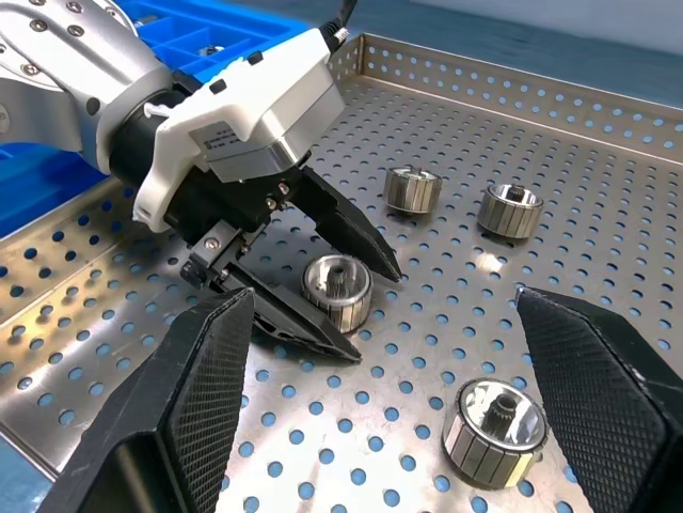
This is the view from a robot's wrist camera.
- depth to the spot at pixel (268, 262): 25.7 centimetres
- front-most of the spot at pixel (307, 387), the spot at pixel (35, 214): the spot at pixel (307, 387)
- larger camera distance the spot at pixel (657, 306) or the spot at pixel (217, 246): the spot at pixel (657, 306)
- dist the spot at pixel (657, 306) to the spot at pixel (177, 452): 28.2 centimetres
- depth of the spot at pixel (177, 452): 6.1 centimetres
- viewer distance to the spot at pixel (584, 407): 7.5 centimetres
